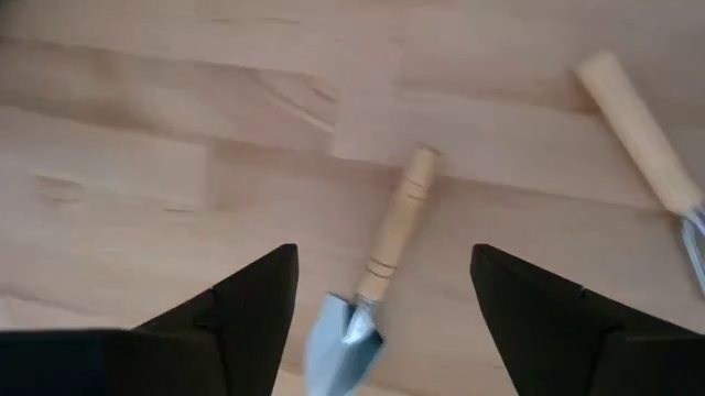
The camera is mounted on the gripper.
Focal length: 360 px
(1) Down or up: in the picture, where is the light wooden handle at (412, 190) compared with the tool handle at (603, 76)?
Solution: down
(2) The silver trowel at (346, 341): which way does the tool handle at (603, 76) have to move to get there, right or left?
Solution: left
(3) Pretend the robot grabs the tool handle at (603, 76) and brings it to the light wooden handle at (412, 190). Does the gripper carry it left or right in the frame?
Solution: left
